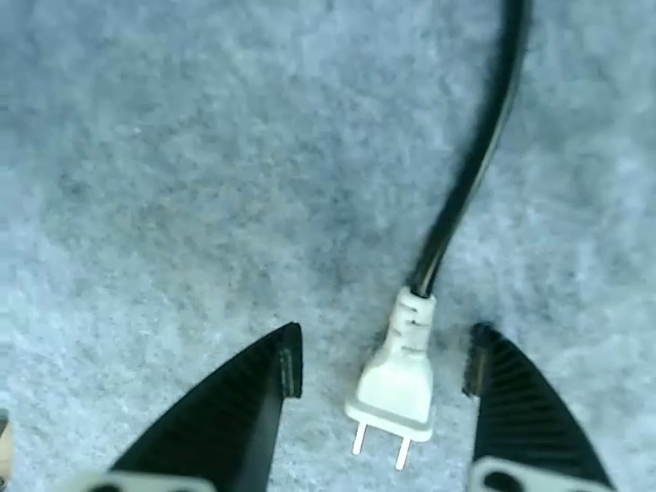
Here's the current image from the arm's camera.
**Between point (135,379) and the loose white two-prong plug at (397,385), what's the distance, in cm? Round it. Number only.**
10

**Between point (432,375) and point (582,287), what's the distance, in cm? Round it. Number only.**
5

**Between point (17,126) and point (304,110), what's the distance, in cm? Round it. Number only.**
9

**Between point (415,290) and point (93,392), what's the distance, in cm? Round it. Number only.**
14

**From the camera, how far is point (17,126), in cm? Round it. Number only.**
14

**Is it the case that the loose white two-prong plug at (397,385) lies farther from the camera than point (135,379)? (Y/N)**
N

